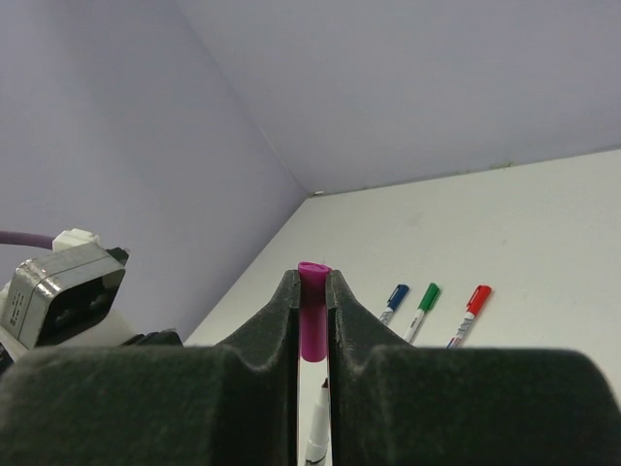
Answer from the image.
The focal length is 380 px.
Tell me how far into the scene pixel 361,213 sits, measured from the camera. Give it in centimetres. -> 75.5
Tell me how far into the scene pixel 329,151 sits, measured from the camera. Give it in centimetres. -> 84.9
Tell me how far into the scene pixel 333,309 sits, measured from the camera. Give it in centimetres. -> 10.2
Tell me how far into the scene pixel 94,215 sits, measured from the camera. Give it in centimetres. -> 68.3
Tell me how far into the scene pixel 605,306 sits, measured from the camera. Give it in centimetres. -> 35.0
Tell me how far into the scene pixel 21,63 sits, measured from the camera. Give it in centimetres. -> 61.4
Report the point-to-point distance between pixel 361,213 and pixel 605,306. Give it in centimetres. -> 45.8
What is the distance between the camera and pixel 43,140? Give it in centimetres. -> 63.2
